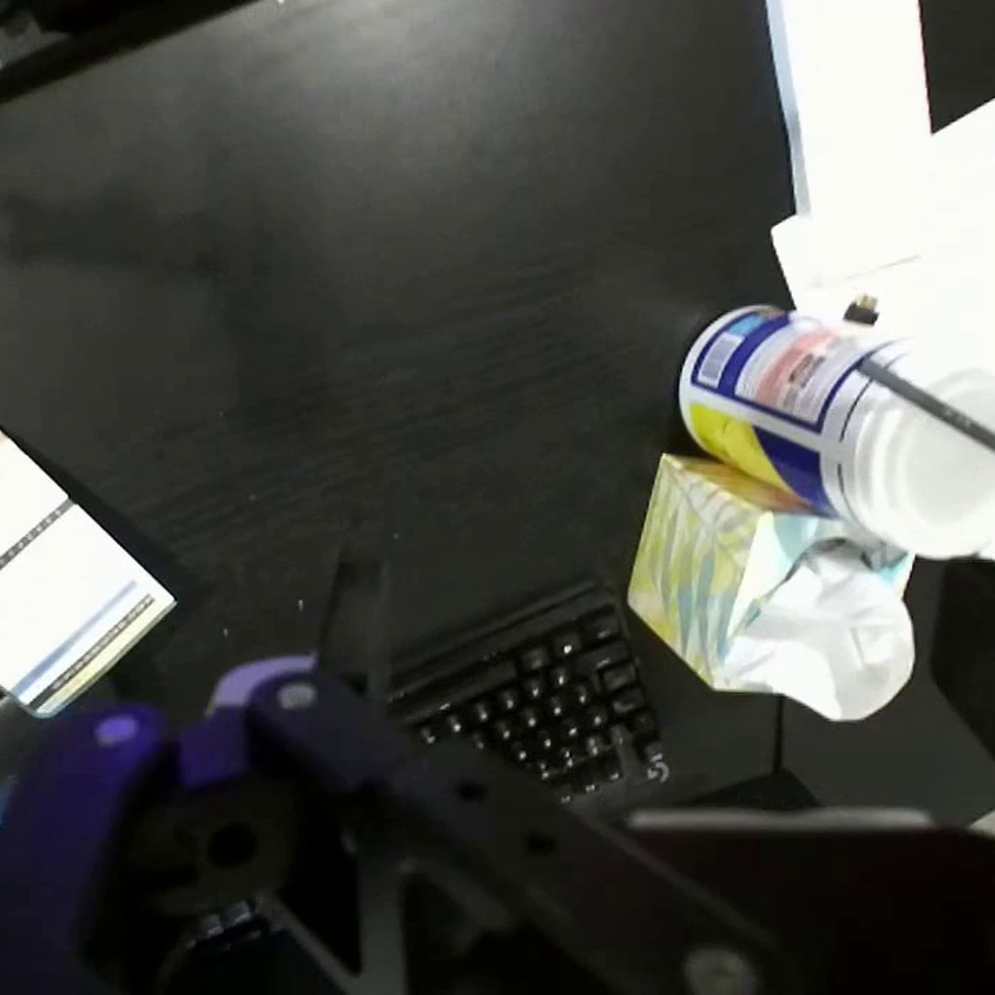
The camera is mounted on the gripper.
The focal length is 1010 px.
the box at pixel x=694, y=565 width estimate - 11.0 centimeters
the notebook at pixel x=2, y=560 distance from lens - 56.3 centimeters
